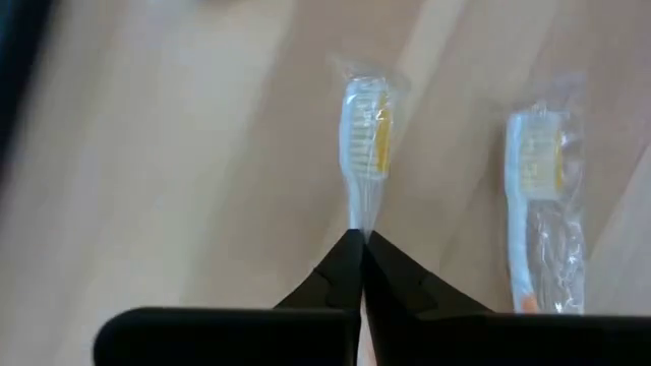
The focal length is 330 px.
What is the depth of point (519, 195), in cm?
12.2
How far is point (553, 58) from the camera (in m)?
0.12
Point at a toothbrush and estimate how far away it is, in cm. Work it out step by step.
Pixel: (367, 115)
Edges: (340, 158), (389, 158)
Size in the image = 389 - 340 = 49 px
Actual size ~ 1.9 cm
Depth = focal length * actual size / size in the image = 330 * 1.9 / 49 = 12.8 cm
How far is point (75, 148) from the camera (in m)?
0.15
